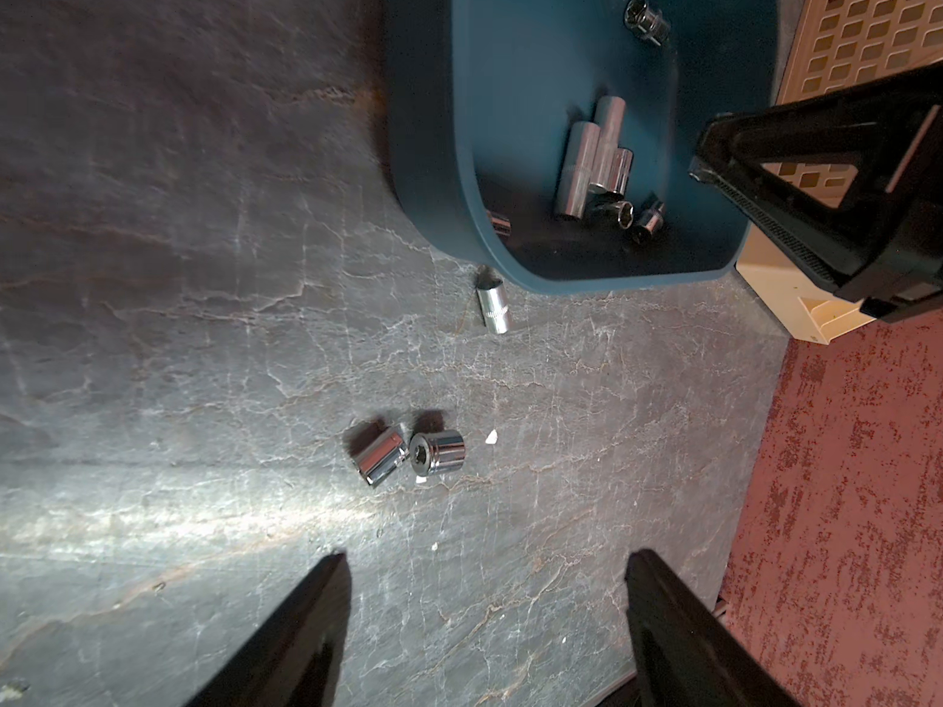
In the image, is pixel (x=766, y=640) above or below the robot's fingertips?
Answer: below
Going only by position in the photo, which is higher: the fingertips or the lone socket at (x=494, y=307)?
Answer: the lone socket at (x=494, y=307)
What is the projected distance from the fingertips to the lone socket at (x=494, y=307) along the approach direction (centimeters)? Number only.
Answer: 13.1
